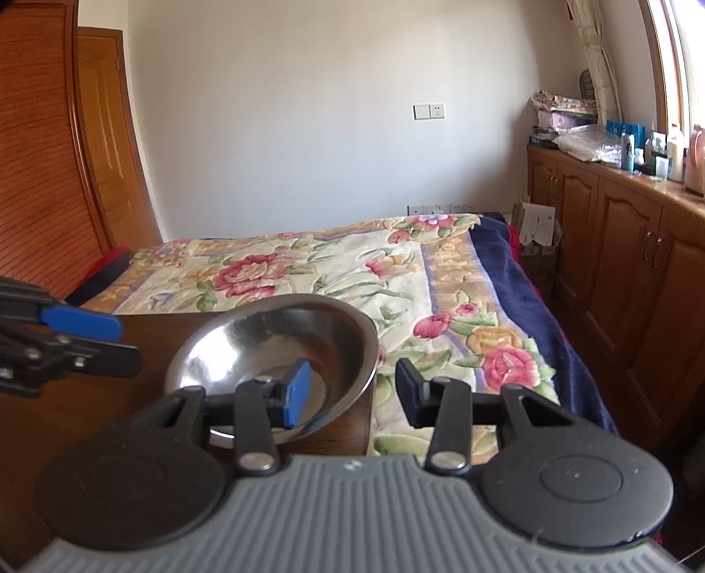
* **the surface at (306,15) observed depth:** 1.34 m.
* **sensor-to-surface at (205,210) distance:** 2.01 m.
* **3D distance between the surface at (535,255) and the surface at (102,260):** 1.97 m.
